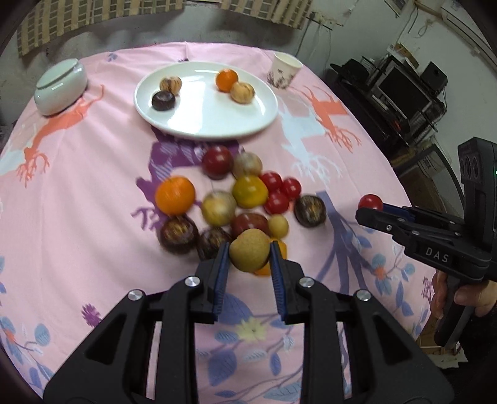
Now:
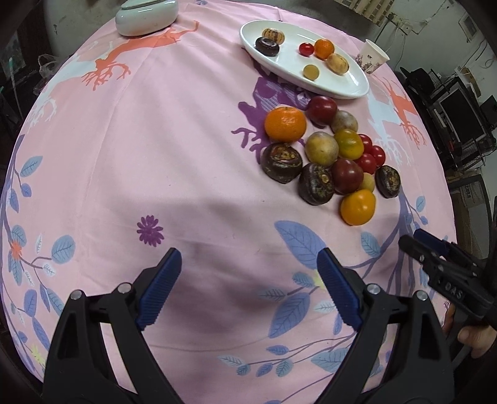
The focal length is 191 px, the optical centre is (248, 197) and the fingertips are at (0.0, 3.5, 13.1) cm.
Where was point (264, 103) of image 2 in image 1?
[159, 172]
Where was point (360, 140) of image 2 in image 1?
[262, 184]
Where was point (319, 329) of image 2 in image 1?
[257, 374]
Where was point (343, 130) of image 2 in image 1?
[242, 177]
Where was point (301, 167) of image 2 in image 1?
[194, 239]
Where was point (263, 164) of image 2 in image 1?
[161, 243]
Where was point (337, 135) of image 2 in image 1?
[236, 185]
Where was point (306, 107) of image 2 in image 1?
[202, 162]
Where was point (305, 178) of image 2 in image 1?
[200, 249]
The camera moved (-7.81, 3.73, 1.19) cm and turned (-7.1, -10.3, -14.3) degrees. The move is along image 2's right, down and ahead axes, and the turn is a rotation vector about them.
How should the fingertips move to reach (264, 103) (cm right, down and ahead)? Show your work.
Same point in image 1: (159, 172)
Lens distortion: too large to triangulate
Depth by eye ~ 22.3 cm
Right of the camera ~ 2.0 cm
Down from the camera ~ -12.1 cm
Offset = (right, down, depth) - fingertips = (2.0, -12.1, 22.3) - (0.0, 3.5, 13.1) = (2.0, -15.6, 9.2) cm
Is that point where the fingertips would close? no
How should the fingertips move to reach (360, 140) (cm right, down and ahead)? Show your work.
Same point in image 1: (262, 184)
Lens distortion: too large to triangulate
Depth by eye ~ 20.1 cm
Right of the camera ~ 14.0 cm
Down from the camera ~ -7.1 cm
Offset = (right, down, depth) - fingertips = (14.0, -7.1, 20.1) - (0.0, 3.5, 13.1) = (14.0, -10.6, 7.0) cm
Is that point where the fingertips would close? no
